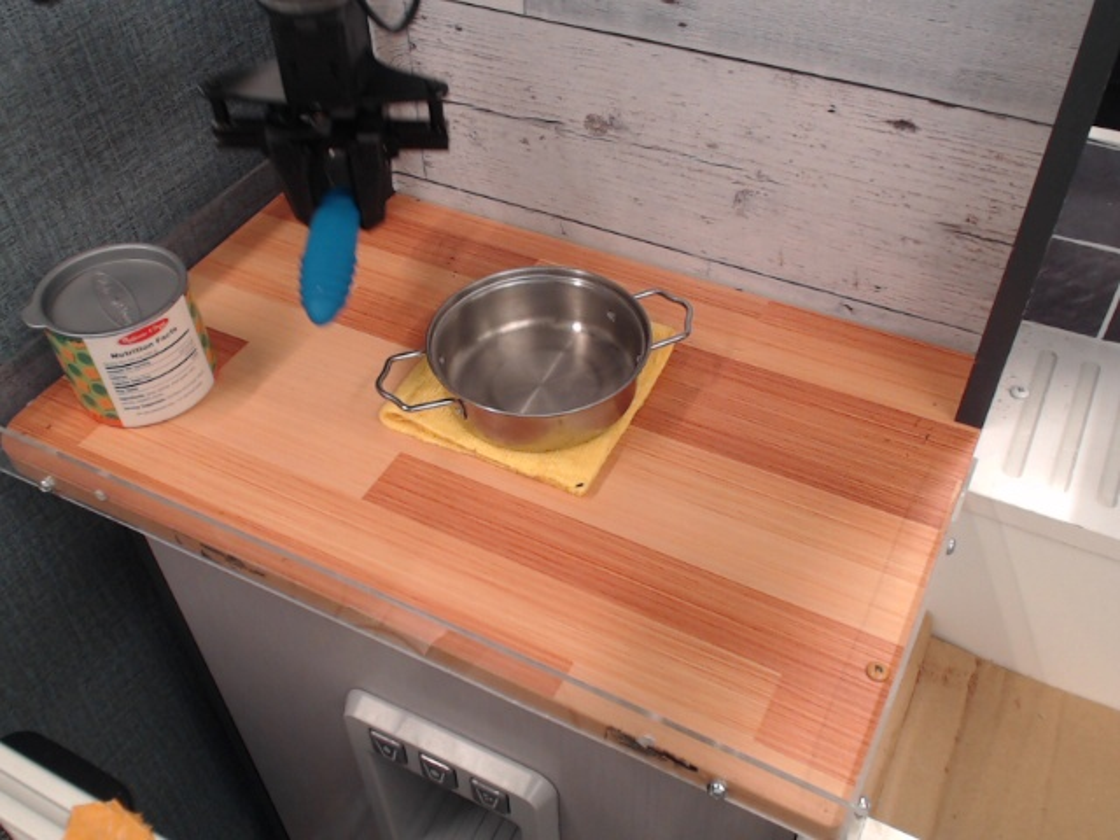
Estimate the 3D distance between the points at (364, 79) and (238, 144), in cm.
6.2
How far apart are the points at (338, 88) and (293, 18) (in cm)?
3.8
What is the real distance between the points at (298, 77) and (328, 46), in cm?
2.0
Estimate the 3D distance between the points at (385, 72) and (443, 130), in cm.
3.4
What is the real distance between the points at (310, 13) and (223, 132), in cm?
8.2
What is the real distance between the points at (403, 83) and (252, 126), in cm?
6.8
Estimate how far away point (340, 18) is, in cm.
40.7
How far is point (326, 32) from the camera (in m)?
0.411
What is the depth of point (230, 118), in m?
0.453
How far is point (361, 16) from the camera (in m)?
0.444
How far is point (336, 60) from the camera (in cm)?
42.0
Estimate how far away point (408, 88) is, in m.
0.443
